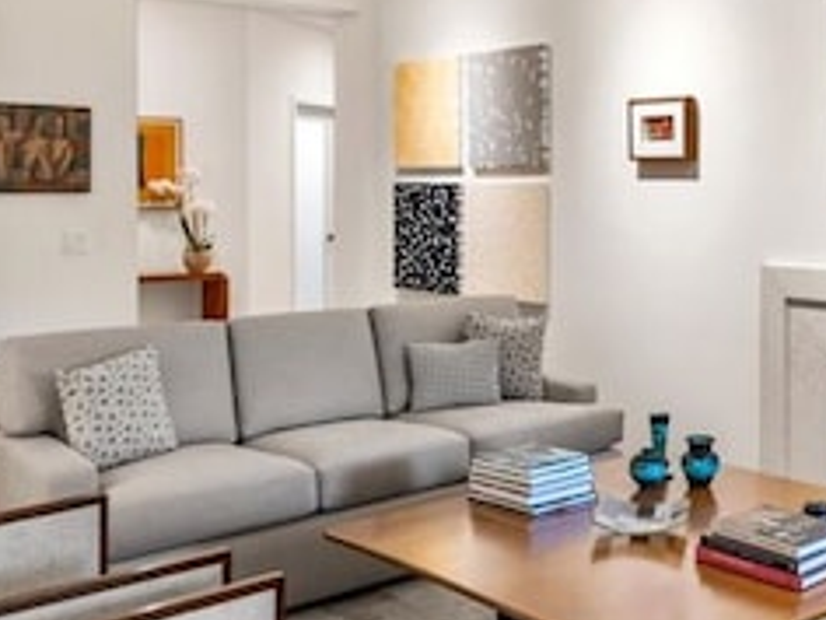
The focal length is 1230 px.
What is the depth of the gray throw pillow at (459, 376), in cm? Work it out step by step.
Edge pixels: (408, 376), (499, 376)
True span ≈ 38.3 cm
Apparent span = 499 − 408 = 91 px
Depth = focal length × true span ÷ apparent span = 1230 × 38.3 ÷ 91 = 517.7 cm
